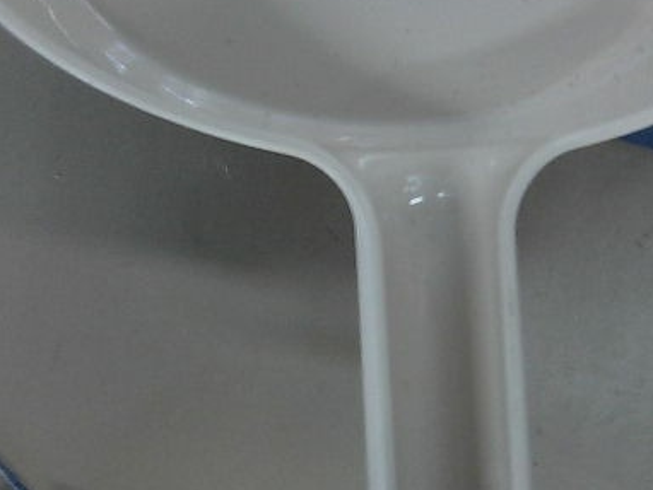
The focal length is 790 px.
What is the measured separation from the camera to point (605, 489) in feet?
1.073

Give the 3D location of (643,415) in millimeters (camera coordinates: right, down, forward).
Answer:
(133, 72, 322)

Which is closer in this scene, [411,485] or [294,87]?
[411,485]

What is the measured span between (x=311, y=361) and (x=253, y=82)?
15.6 cm

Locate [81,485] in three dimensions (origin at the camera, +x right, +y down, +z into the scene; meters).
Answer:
(-0.105, 0.104, 0.345)

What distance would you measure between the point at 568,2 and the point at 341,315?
16.2cm

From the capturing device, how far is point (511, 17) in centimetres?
20.9

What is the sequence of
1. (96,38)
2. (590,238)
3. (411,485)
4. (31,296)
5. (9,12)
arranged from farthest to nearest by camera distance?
(31,296)
(590,238)
(96,38)
(9,12)
(411,485)

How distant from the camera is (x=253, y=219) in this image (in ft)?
1.070

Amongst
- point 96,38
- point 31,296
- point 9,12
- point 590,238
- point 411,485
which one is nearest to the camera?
point 411,485

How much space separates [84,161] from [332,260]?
107mm

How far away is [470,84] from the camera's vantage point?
0.206 m

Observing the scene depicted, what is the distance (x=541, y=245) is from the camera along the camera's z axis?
31.8 centimetres

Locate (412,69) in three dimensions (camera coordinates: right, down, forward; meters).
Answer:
(0.023, -0.046, 0.208)

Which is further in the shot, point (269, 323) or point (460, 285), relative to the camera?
point (269, 323)

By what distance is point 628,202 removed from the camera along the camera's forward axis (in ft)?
1.027

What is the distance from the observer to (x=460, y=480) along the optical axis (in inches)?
5.56

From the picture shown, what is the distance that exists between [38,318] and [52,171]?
0.201 feet

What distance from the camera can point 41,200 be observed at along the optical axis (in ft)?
1.090

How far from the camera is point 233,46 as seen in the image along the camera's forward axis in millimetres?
206

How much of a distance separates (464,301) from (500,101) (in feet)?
0.249

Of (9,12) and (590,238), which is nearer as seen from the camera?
(9,12)

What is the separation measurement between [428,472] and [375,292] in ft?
0.111
